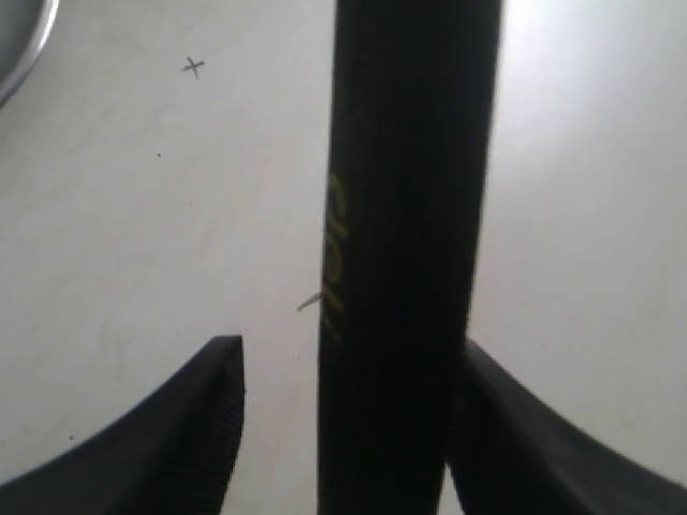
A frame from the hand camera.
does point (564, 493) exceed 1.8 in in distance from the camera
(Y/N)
Y.
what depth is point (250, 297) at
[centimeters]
Roughly 19.3 cm.
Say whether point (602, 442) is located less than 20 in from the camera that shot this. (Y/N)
Y.
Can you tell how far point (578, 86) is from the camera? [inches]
Approximately 12.5 in.
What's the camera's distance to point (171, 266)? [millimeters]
That's 185 mm.
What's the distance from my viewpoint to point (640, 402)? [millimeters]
Looks like 256 mm.
